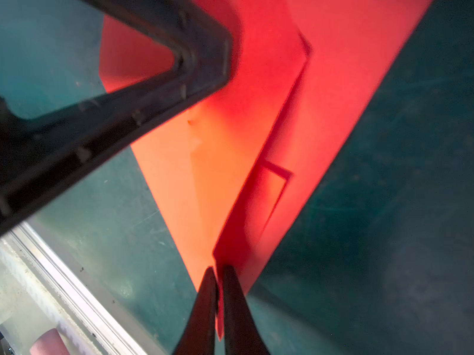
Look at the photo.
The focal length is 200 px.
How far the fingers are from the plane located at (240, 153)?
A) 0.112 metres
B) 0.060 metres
B
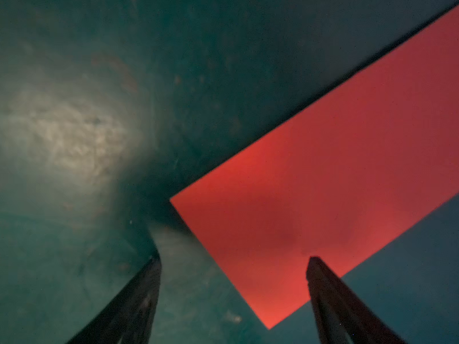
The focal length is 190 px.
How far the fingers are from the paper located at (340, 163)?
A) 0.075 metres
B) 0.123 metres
A
